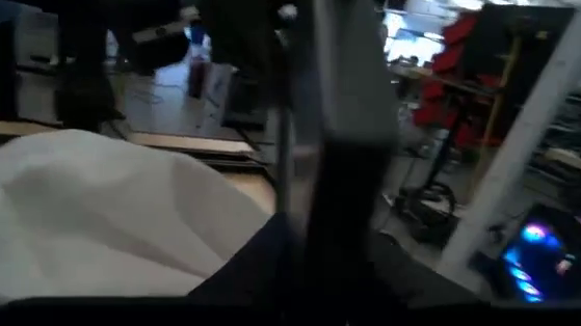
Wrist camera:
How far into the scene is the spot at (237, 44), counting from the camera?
I'd estimate 0.194 m.
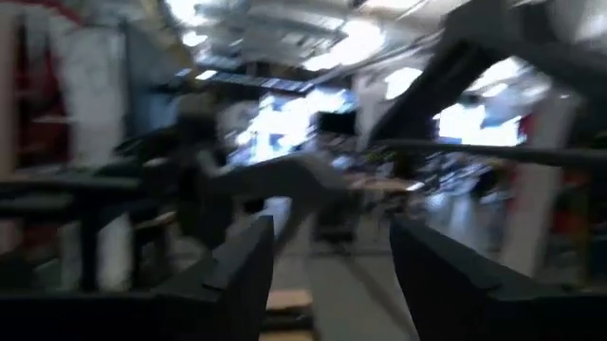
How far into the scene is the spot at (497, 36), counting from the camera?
I'd estimate 0.298 m.
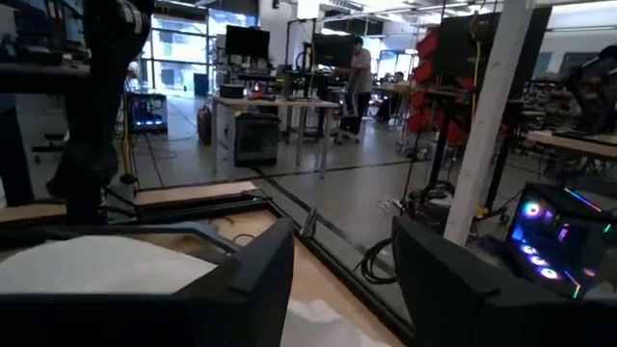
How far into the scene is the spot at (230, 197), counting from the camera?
I'd estimate 0.783 m.
